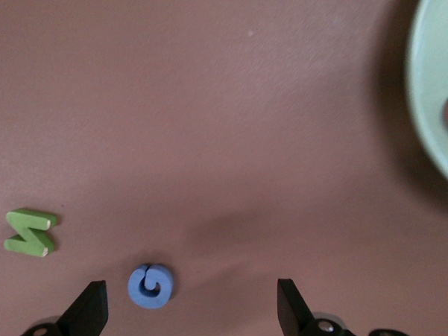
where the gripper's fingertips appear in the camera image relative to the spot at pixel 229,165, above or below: below
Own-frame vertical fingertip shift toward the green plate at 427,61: up
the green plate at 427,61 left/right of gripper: right
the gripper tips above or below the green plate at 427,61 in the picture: below
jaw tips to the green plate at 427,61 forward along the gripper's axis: 22 mm
